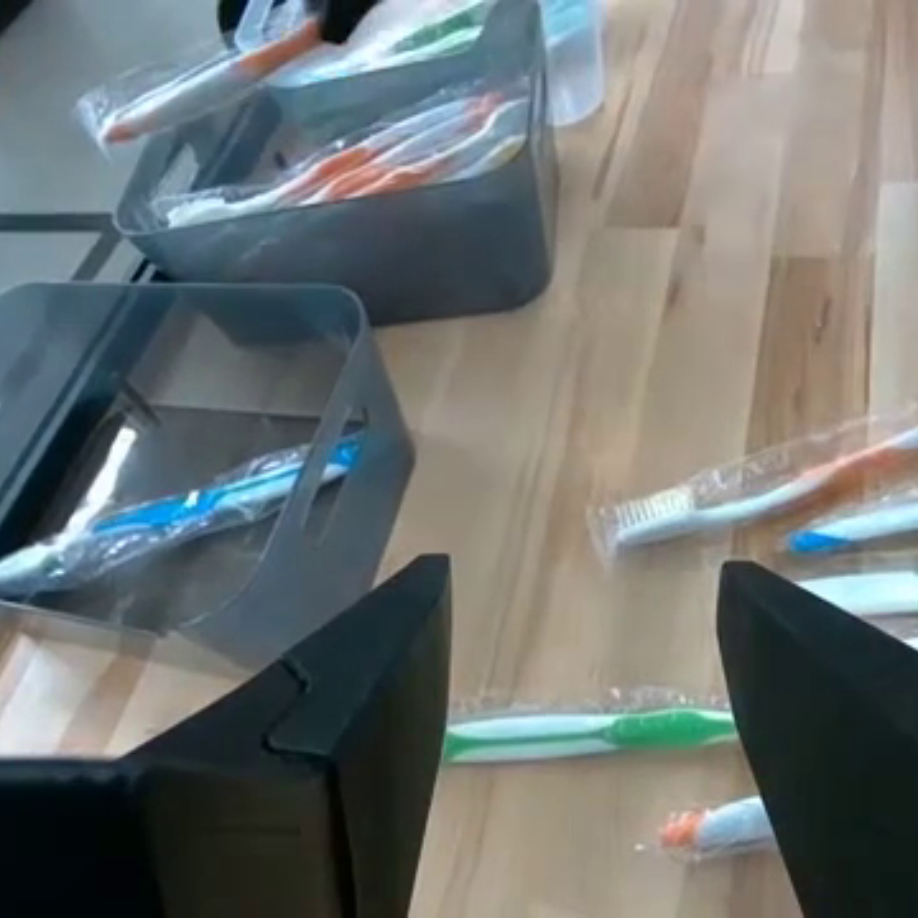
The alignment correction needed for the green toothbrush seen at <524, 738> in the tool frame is 0.6 cm left and 12.5 cm down.
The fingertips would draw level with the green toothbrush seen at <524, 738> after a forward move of 13.3 cm.
